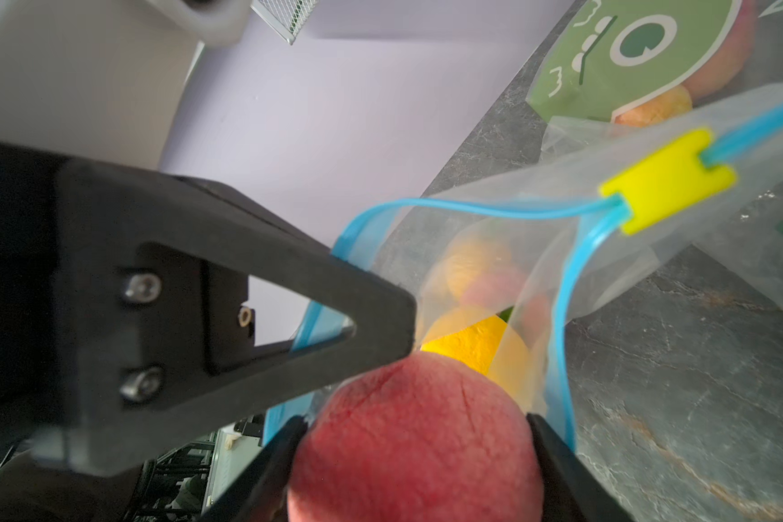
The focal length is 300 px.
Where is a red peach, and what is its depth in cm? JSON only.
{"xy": [416, 450], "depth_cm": 6.9}
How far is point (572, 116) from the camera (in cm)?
29.5
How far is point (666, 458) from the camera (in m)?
0.197
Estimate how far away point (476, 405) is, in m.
0.078
